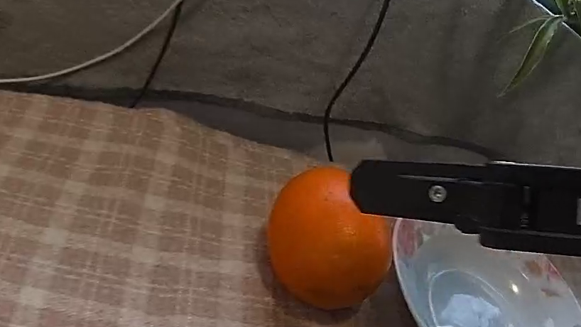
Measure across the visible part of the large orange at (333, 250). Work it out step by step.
Physical span ≈ 7.0 cm
Endpoints: (282, 189), (370, 294)
Span in the image = √((370 - 282)² + (294 - 189)²) = 137 px
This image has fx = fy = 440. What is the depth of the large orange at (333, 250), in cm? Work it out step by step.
Depth = focal length × physical span / span in the image = 440 × 7.0 / 137 = 22.5 cm
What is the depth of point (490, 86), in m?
0.346
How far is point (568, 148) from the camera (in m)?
0.370
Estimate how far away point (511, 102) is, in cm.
36.0
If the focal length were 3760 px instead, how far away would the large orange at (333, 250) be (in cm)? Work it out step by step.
Depth = focal length × physical span / span in the image = 3760 × 7.0 / 137 = 192.1 cm
